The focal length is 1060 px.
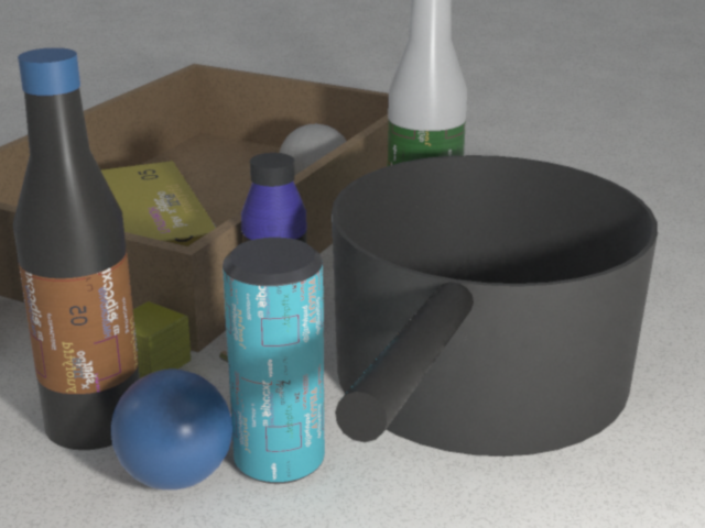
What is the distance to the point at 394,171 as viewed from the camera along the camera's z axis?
728mm

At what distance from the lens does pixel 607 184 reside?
0.704 meters

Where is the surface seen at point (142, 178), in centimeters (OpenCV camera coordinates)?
(-17.5, -7.1, 88.1)

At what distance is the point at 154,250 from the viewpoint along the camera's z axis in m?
0.706

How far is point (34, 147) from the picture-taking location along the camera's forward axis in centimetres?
56.0

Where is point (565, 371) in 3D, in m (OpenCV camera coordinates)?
(0.121, 0.061, 0.602)

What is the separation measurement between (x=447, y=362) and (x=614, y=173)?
1.629 ft

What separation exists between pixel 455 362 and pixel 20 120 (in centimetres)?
74.3

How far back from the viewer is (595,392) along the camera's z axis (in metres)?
0.623

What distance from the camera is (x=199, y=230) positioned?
788 mm

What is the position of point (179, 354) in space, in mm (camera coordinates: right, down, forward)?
(-116, 61, 703)

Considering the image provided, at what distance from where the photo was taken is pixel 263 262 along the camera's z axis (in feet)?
1.808

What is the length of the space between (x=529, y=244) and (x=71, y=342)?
0.338 m

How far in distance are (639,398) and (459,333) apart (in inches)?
6.34

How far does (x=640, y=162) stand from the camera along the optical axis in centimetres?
105.6

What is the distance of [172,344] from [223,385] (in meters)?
0.043

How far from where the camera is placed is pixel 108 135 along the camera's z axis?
986mm

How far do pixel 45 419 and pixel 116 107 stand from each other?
431 mm
